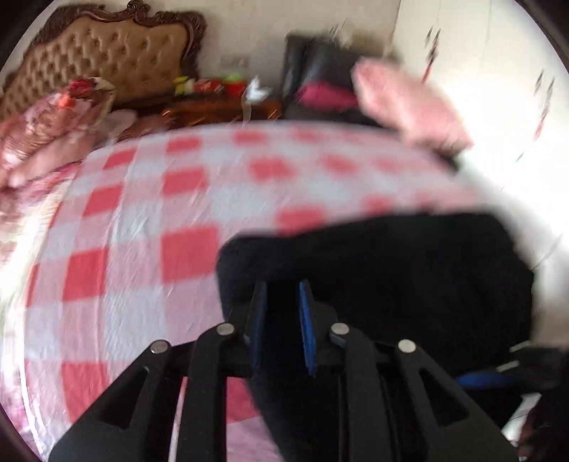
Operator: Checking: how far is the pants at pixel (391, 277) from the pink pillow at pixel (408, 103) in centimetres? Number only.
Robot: 93.0
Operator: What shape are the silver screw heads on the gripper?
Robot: Round
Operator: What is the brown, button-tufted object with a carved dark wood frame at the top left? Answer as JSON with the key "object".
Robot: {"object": "headboard"}
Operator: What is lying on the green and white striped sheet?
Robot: The sheet is actually red and white checkered, and a piece of black fabric is lying on it.
